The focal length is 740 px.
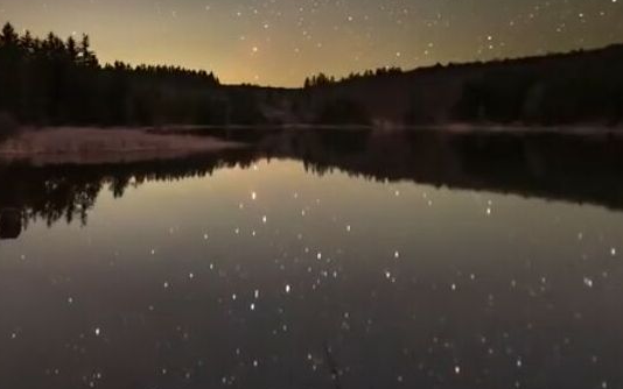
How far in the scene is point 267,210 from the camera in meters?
30.0

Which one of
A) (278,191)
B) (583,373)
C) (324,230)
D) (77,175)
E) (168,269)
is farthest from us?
(77,175)

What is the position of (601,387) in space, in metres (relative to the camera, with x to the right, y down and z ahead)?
(3.62, 2.42, 10.33)

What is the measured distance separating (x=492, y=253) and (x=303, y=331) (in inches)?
358

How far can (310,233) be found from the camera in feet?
77.5

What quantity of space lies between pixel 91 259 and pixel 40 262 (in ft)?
4.50

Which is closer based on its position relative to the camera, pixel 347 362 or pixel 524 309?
pixel 347 362

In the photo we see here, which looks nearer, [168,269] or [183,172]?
[168,269]

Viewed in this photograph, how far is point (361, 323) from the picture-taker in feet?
43.1

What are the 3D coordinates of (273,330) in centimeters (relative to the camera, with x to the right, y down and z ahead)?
(-68, 226, 1265)

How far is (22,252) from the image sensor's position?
19656 millimetres

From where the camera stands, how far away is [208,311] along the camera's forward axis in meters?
13.8

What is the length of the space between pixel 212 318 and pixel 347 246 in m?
8.33

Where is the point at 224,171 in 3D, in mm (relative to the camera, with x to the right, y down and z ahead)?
(-6312, -1625, 52502)

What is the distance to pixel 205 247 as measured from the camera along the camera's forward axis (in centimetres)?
2125

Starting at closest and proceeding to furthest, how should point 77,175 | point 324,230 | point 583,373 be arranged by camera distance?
1. point 583,373
2. point 324,230
3. point 77,175

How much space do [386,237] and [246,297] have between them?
28.5 feet

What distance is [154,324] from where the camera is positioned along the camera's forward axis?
42.2ft

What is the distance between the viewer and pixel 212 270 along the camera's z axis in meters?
17.9

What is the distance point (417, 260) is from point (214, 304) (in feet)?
21.5

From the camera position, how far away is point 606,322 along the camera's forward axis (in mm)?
13670

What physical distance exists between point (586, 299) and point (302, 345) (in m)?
6.29

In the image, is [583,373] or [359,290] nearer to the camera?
[583,373]
